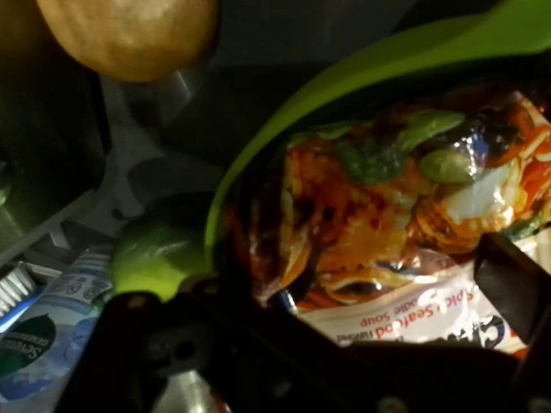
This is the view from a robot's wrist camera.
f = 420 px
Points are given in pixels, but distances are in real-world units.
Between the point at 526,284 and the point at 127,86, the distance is 21.3 centimeters.
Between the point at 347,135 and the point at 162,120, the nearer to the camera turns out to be the point at 347,135.
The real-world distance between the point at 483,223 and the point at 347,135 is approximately 5.6 centimeters.
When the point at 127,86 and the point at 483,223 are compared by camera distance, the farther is the point at 127,86.
